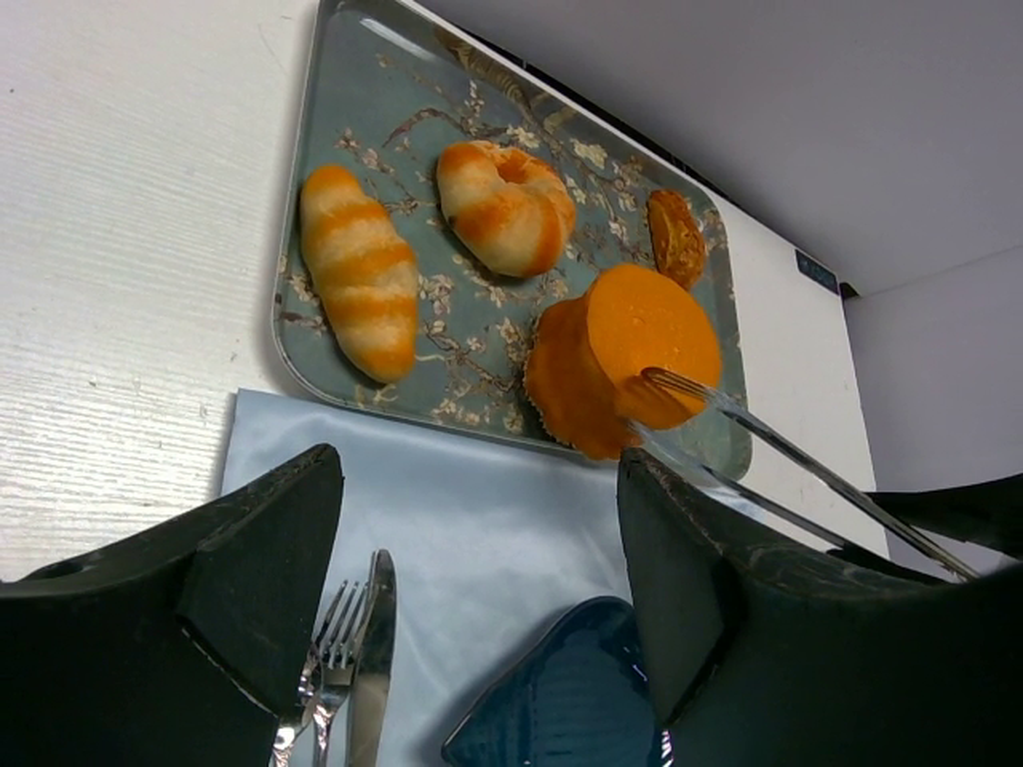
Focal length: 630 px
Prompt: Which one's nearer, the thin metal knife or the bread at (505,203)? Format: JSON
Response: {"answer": "thin metal knife"}

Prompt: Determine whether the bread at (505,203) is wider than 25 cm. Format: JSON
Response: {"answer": false}

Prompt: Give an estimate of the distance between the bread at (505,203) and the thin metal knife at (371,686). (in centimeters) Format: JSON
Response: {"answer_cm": 30.0}

